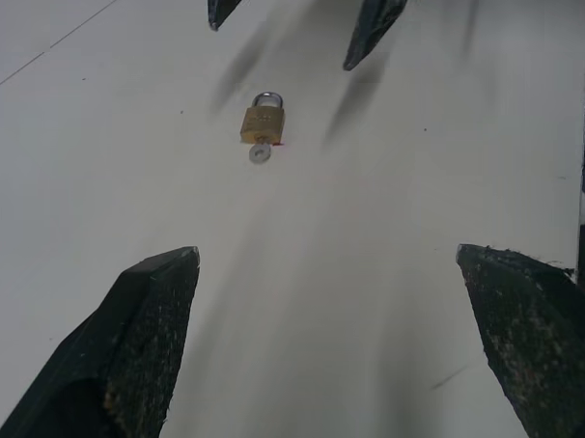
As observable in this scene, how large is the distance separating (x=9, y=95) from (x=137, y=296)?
0.939 feet

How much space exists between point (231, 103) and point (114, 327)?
204 mm

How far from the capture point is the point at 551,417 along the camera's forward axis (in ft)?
0.21

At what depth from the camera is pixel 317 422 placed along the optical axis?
137mm

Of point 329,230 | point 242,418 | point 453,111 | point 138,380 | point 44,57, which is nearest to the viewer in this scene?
point 138,380

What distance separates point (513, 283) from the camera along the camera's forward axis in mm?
76

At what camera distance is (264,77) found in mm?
258

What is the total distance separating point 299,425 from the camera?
5.35 inches

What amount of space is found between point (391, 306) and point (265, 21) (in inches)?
9.58

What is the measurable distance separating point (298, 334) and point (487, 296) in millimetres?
88

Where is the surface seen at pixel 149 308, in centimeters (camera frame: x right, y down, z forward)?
(-2.7, 1.7, 7.0)

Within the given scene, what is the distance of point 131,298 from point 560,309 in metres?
0.08

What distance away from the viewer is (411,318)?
15.6 cm

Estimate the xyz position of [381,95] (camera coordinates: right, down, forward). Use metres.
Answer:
(0.056, -0.078, 0.239)

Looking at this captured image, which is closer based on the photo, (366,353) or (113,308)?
(113,308)

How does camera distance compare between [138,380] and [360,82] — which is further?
[360,82]

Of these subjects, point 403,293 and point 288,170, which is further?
point 288,170

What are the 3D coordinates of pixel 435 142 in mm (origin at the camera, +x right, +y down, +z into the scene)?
(81, -43, 214)

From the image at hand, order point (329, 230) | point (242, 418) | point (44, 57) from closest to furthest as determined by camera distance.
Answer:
point (242, 418)
point (329, 230)
point (44, 57)

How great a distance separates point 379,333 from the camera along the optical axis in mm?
155

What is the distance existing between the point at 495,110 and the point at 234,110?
160 mm

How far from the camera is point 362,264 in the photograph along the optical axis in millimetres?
173

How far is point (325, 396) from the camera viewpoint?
0.14 meters
